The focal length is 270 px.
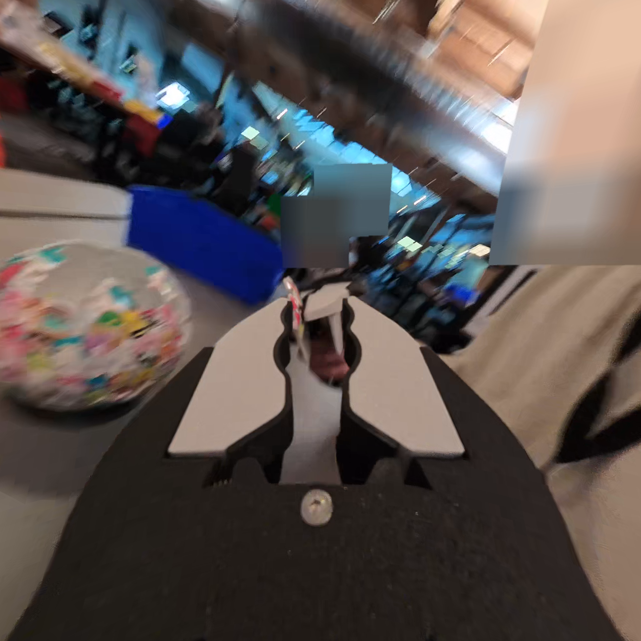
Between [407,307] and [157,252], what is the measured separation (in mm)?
4164

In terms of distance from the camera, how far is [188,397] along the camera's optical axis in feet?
0.25

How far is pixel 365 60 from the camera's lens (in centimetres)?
342.7

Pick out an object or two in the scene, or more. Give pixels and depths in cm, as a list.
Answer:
- blue bin [201,236]: 48.6 cm
- puzzle ball [83,326]: 16.3 cm

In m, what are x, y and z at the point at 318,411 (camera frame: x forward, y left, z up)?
(0.379, 0.003, -0.129)

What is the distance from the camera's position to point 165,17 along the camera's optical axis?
422.5cm

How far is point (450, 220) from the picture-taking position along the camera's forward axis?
4.78 meters

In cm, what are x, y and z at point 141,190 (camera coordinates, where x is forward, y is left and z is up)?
(48.9, 32.5, 23.6)

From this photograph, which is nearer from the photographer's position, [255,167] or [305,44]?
[255,167]

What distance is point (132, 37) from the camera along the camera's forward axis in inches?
159.59

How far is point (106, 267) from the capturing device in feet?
0.59

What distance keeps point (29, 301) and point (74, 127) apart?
539.4 centimetres

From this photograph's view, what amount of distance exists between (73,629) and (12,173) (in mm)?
785

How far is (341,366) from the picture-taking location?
11.56 inches

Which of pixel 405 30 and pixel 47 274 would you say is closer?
pixel 47 274

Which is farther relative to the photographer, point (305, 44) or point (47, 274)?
point (305, 44)

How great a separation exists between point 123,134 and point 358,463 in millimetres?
3352

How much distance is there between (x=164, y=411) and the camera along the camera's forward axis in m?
0.07
